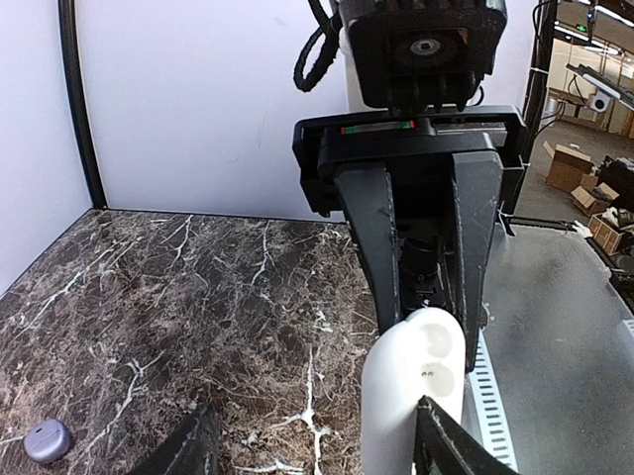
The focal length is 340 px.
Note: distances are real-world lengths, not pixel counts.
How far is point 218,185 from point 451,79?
0.717 meters

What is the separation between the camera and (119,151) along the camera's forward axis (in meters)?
0.735

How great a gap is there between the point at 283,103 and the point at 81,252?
50.7 cm

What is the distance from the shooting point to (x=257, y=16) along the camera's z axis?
0.543 metres

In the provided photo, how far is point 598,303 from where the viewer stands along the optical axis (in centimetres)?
47.3

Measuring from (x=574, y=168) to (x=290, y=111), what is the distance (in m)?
3.466

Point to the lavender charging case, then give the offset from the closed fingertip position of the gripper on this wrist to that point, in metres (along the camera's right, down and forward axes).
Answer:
(49, 439), offset (-0.288, 0.167, 0.158)

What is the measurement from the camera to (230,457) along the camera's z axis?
29.6 centimetres

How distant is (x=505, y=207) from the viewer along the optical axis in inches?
26.99

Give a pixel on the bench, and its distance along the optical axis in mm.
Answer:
(199, 298), 496 mm

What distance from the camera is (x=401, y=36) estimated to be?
0.215ft

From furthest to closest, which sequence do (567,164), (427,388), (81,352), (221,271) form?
(567,164), (221,271), (81,352), (427,388)

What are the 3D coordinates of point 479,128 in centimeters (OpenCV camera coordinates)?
(7.0, -4.5, 12.1)

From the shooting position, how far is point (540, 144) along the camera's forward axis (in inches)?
144.45

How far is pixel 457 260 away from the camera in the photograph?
4.38 inches

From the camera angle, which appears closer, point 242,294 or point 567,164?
point 242,294

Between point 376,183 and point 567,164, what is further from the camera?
point 567,164

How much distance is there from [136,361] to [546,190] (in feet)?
11.714

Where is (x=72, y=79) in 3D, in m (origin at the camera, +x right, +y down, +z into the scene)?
(-0.559, -0.377, 0.608)
